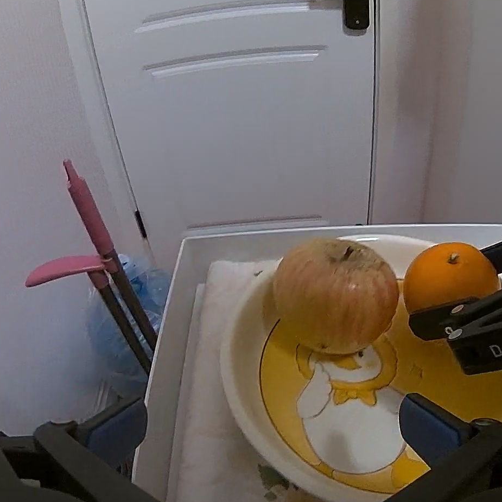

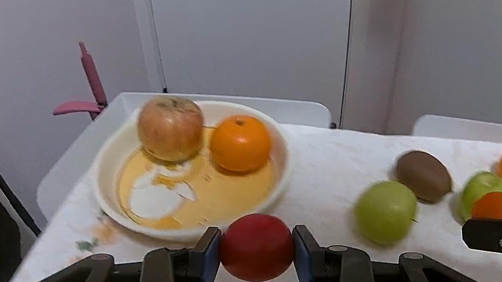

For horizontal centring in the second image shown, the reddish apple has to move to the right.
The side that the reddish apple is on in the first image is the right.
